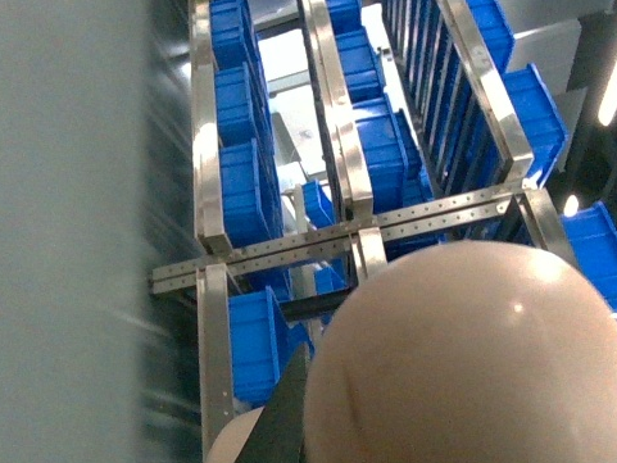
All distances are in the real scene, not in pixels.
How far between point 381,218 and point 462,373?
179.3 cm

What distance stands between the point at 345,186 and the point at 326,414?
173.4 cm

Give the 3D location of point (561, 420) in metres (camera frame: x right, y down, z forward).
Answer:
(0.030, 0.023, 0.061)

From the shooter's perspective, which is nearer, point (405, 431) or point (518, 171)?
point (405, 431)

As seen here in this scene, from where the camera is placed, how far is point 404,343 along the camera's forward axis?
0.068 metres

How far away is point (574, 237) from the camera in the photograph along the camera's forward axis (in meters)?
1.569

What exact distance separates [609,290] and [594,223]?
220 mm

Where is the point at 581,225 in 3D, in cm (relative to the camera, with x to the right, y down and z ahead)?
(84.2, -1.9, 157.9)

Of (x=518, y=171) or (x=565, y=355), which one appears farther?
(x=518, y=171)

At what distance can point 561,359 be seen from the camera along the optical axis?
0.065m

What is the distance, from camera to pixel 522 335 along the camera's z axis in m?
0.066

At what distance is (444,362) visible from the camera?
0.215ft

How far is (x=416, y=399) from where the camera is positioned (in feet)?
0.212

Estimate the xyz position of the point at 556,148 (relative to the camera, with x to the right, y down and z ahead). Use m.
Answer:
(0.837, -0.282, 1.736)

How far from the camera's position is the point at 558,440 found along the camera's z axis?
0.198ft

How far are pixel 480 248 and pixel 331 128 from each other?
1831mm

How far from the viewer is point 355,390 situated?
69 mm

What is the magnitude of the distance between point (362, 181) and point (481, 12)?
0.983 metres

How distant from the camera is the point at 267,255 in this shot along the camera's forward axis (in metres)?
1.886

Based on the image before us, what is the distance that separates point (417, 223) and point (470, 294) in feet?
5.825

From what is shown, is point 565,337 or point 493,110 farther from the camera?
point 493,110
